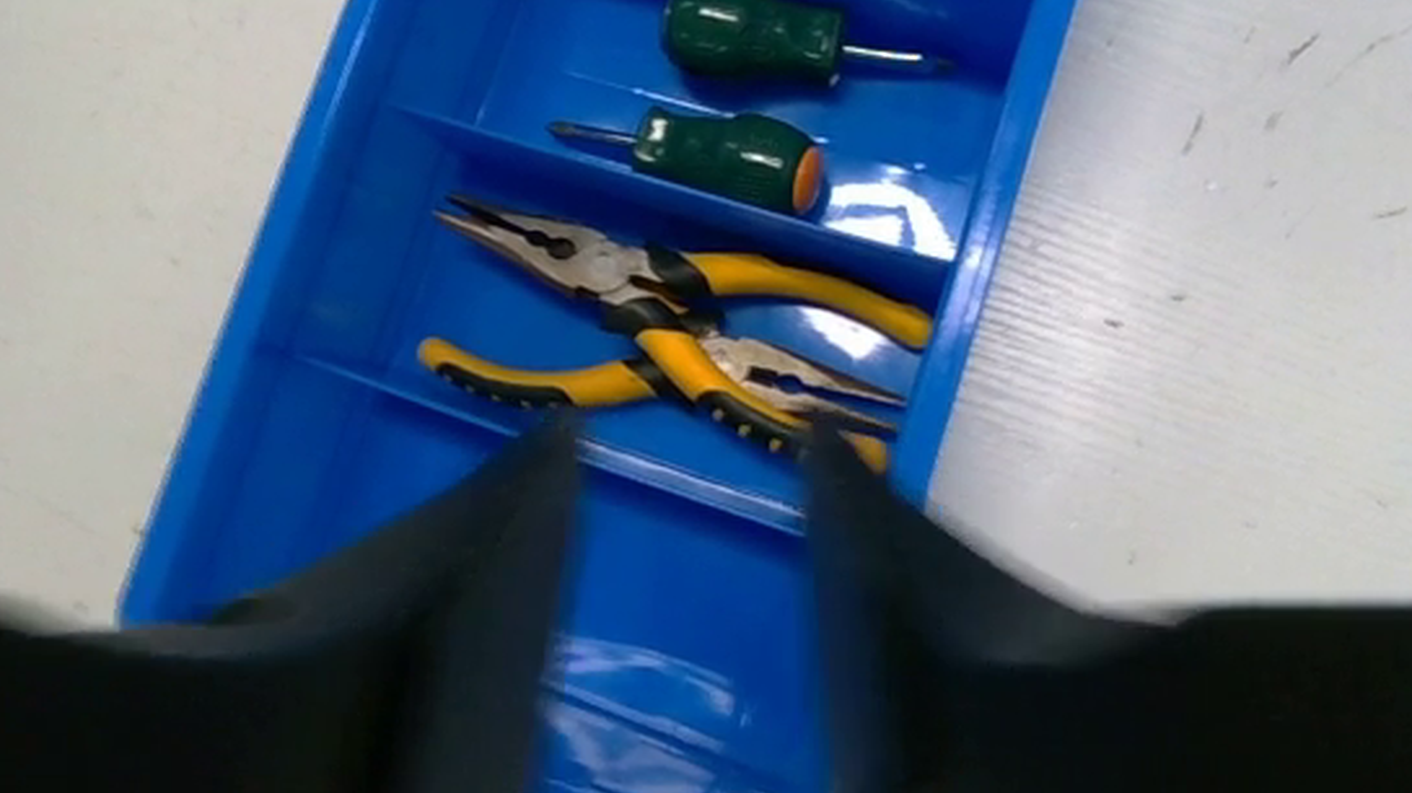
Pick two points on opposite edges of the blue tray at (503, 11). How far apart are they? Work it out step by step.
True size ~ 19.7 cm
Edge pixels: (330, 53), (994, 256)
Size in pixels = sqrt((994 - 330)**2 + (256 - 53)**2) = 694 px
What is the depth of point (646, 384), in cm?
33.1
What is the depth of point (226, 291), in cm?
38.0
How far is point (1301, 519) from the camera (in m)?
0.308
